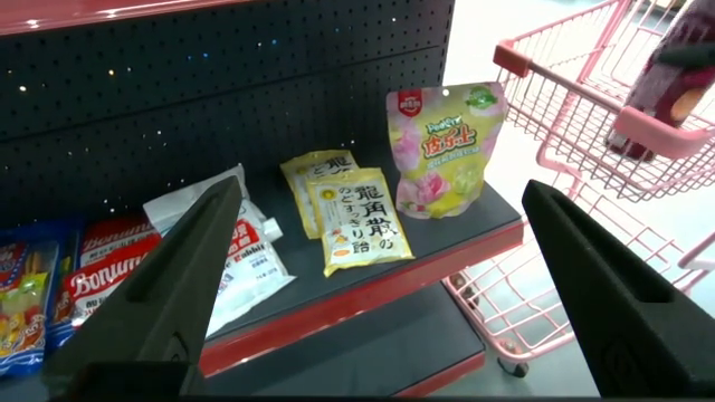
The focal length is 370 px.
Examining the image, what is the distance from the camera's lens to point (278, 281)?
0.503 meters

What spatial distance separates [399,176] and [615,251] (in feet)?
1.891

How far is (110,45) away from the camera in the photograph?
0.469 metres

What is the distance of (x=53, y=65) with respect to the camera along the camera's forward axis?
45.8 centimetres

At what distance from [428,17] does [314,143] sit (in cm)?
29.6

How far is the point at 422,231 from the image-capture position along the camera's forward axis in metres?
0.576

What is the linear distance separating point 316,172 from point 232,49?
232 mm

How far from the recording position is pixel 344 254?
0.523 m

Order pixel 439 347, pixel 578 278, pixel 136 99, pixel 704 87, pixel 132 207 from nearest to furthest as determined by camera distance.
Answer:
1. pixel 578 278
2. pixel 704 87
3. pixel 136 99
4. pixel 132 207
5. pixel 439 347

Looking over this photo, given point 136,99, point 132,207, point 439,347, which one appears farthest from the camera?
point 439,347

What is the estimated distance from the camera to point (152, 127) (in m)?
0.552

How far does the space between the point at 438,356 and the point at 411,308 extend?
127 mm

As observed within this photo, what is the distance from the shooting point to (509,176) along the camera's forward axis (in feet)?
4.636

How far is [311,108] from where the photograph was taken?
2.107ft

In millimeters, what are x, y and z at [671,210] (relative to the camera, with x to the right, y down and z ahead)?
(1207, 2, 1358)

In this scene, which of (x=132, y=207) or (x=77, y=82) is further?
(x=132, y=207)

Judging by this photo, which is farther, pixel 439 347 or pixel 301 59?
pixel 439 347

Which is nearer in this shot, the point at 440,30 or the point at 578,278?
the point at 578,278

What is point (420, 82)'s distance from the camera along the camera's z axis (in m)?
0.696

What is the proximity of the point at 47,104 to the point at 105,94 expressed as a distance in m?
0.068

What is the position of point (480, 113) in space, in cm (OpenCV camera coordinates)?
(18.1, -13.5, 51.0)

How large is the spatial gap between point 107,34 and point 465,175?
0.520 metres

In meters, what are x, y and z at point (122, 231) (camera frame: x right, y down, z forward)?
(-0.358, 0.034, 0.573)
